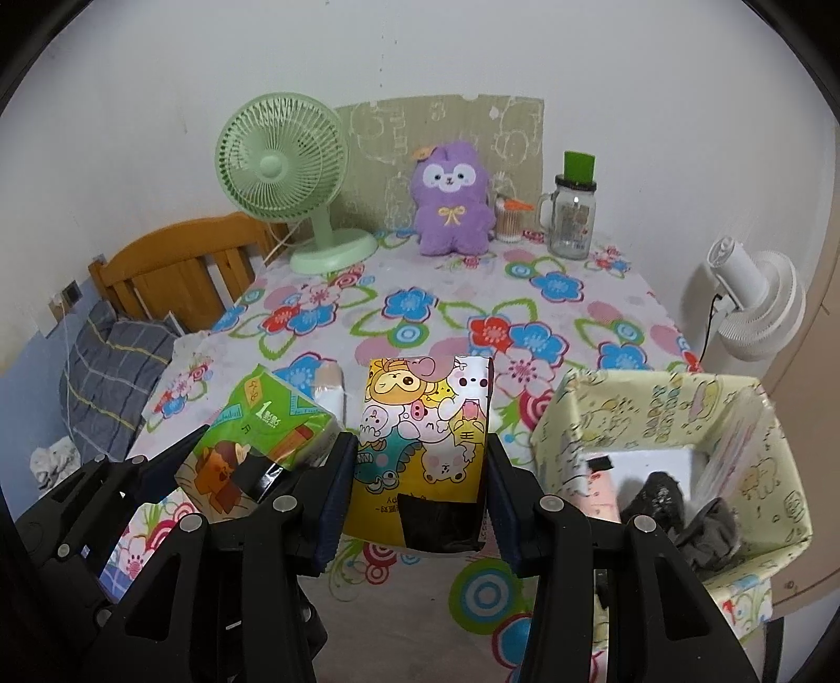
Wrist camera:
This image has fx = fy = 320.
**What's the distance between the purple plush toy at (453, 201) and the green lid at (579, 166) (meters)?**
0.219

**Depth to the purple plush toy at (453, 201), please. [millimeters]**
484

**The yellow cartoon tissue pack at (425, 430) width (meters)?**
0.044

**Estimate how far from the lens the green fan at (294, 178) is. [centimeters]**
38.1

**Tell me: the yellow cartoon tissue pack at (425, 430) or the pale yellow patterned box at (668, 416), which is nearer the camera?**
yellow cartoon tissue pack

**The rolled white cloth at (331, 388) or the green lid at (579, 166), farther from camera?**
green lid

